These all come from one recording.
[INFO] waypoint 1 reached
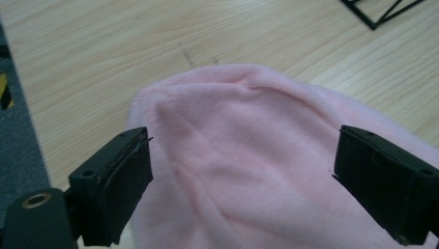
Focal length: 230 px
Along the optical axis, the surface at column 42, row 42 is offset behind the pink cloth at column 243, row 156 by 6 cm.
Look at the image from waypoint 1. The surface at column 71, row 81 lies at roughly 21 cm from the camera.
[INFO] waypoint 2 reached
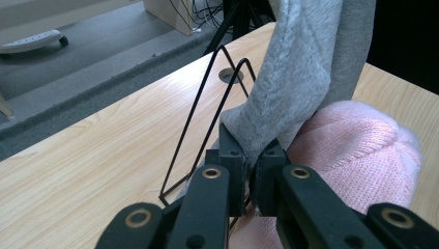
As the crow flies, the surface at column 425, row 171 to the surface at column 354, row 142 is 31 cm.
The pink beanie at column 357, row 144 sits 11 cm from the camera.
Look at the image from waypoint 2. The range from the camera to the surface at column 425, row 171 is 32 cm.
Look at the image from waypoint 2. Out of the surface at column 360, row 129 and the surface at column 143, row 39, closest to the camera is the surface at column 360, row 129.
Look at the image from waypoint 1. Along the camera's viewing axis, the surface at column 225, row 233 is 16 cm out.
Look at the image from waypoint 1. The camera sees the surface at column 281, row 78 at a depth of 19 cm.
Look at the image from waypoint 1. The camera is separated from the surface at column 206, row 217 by 16 cm.
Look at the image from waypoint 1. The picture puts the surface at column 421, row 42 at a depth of 20 cm.
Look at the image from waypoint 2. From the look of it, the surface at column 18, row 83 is 126 cm from the camera.
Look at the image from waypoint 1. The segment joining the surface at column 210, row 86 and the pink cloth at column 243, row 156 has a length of 7 cm.
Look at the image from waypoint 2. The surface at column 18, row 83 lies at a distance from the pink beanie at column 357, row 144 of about 169 cm.
